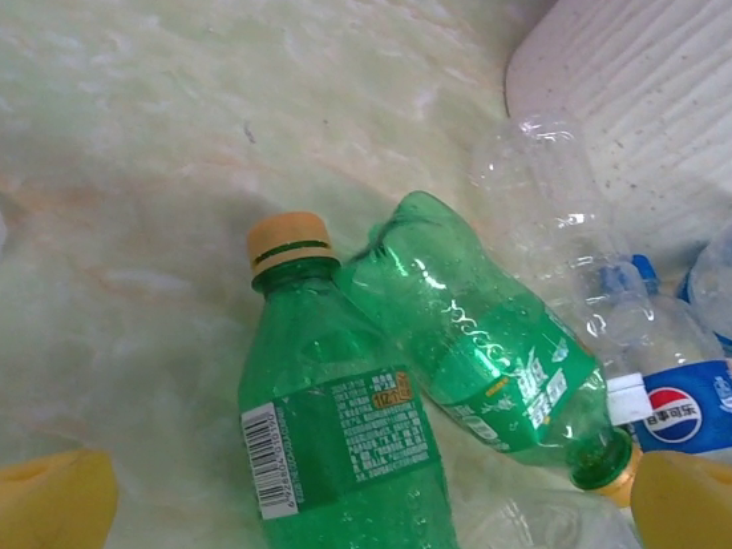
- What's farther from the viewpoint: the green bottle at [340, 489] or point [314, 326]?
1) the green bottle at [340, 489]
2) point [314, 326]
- 2
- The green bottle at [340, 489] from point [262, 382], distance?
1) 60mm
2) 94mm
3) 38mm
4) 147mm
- 3
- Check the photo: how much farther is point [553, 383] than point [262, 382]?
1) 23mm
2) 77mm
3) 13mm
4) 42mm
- 4
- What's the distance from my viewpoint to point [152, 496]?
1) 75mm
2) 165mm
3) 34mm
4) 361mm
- 2
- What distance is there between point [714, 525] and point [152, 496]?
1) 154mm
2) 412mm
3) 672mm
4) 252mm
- 1
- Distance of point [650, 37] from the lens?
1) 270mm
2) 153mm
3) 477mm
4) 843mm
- 1
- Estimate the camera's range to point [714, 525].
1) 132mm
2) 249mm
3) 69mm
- 3
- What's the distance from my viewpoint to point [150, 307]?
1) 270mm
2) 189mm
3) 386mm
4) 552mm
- 2
